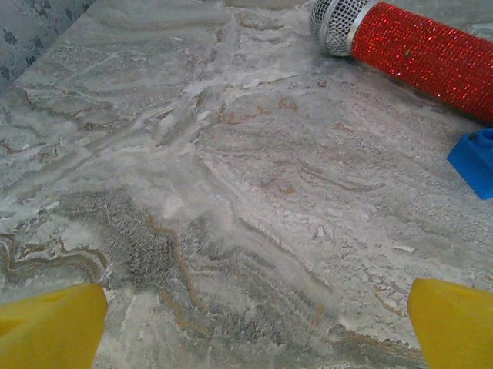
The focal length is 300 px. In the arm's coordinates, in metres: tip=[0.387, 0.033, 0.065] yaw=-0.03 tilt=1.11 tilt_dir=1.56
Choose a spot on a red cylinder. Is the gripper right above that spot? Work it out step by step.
Red cylinder: pixel (441, 59)
Spot straight below the gripper: (259, 333)
Error right in the picture ≈ 0.115 m
Error up in the picture ≈ 0.145 m
Picture right, in the arm's axes = (cos(yaw), sin(yaw)) = (cos(-0.03), sin(-0.03)) = (1.000, -0.030)
Picture up, in the arm's axes = (-sin(yaw), cos(yaw)) = (0.030, 1.000)
Move = error right * picture right + error up * picture up = 0.115 * (1.000, -0.030) + 0.145 * (0.030, 1.000) = (0.119, 0.142) m
New position = tip + move = (0.387, 0.033) + (0.119, 0.142) = (0.506, 0.175) m
Length of the move = sqrt(0.119^2 + 0.142^2) = 0.185 m
Lined up (within 0.02 m)? 0.185 >= 0.02, so no
